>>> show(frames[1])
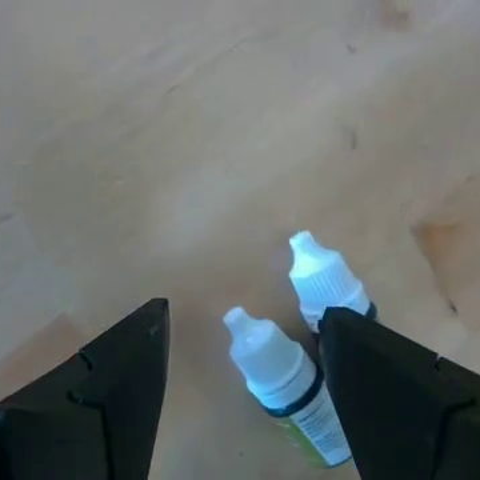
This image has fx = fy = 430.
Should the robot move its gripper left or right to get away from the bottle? Left.
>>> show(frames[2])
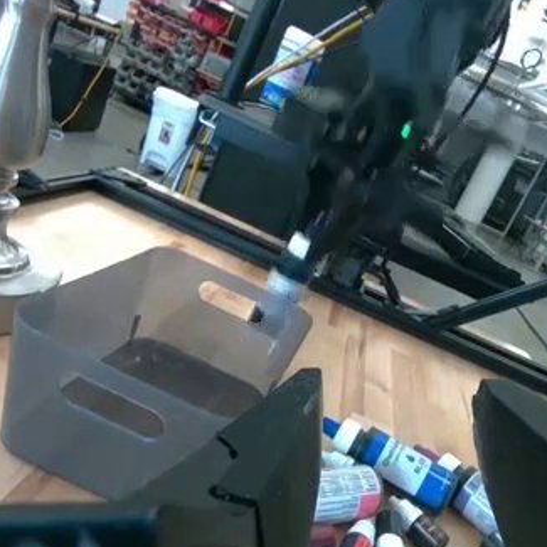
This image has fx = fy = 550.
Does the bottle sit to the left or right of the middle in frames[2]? Right.
